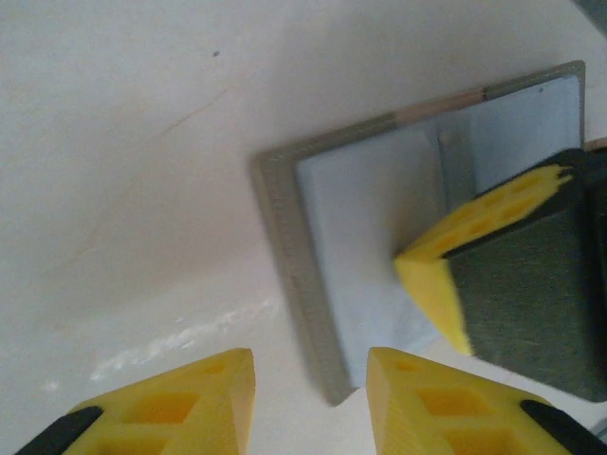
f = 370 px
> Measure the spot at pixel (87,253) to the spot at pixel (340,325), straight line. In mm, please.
93
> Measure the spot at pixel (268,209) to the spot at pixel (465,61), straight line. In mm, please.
102
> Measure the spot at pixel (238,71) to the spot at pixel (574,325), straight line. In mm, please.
120
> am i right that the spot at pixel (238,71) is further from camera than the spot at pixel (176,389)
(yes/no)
yes
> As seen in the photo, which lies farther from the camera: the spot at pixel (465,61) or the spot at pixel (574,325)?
spot at pixel (465,61)
